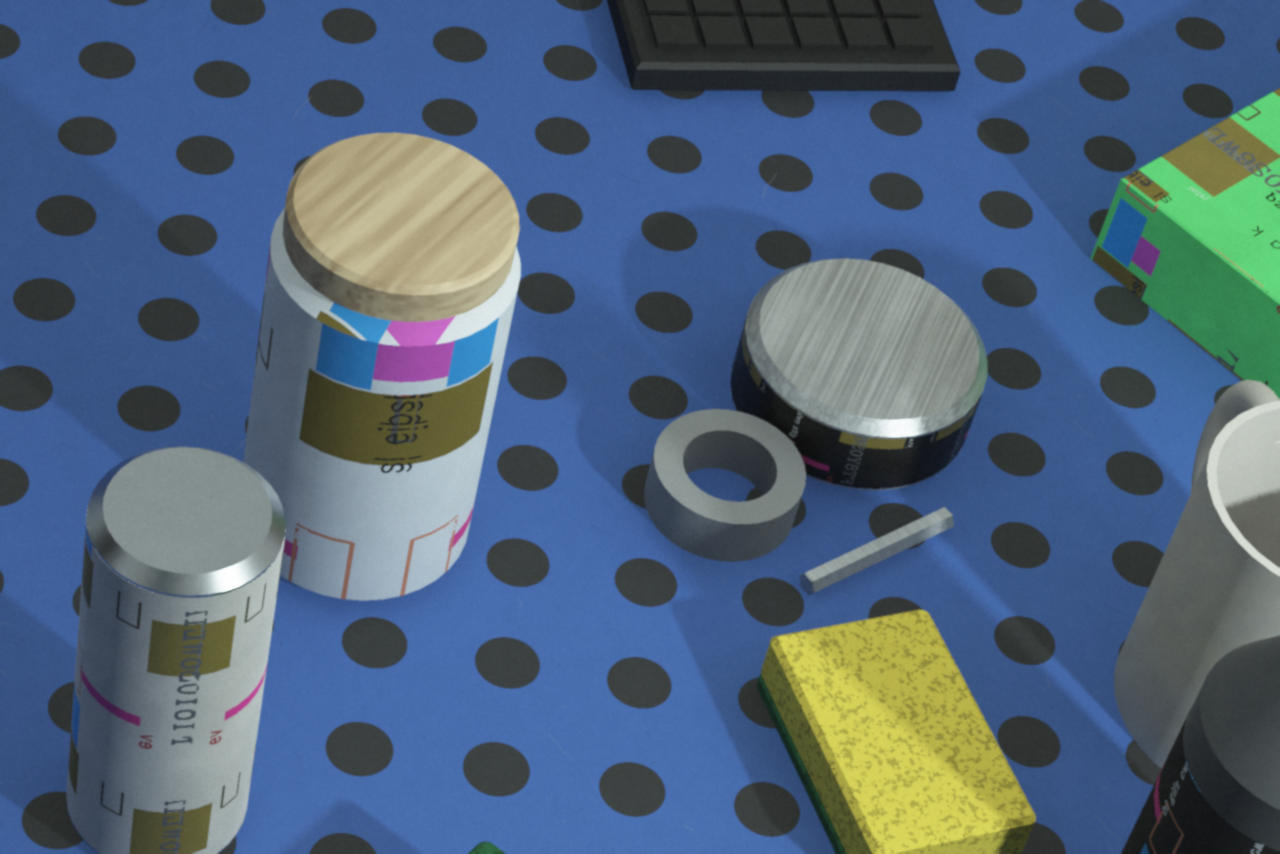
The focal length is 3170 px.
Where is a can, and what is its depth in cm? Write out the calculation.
Location: (172, 651)
Edges: (77, 645), (267, 659)
Size in the image = √((267 − 77)² + (659 − 645)²) = 191 px
Actual size ≈ 5.2 cm
Depth = focal length × actual size / size in the image = 3170 × 5.2 / 191 = 86.3 cm
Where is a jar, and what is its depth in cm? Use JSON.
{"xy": [381, 359], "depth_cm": 92.5}
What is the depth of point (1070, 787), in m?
1.010
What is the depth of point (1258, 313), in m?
1.133
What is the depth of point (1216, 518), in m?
0.961
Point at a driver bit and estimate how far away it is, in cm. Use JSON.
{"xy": [876, 551], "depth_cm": 105.6}
